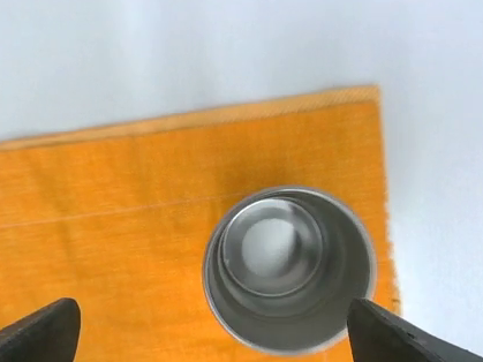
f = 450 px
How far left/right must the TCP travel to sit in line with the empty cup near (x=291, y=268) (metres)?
right by 0.046 m

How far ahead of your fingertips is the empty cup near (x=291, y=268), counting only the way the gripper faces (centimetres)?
9.1 cm

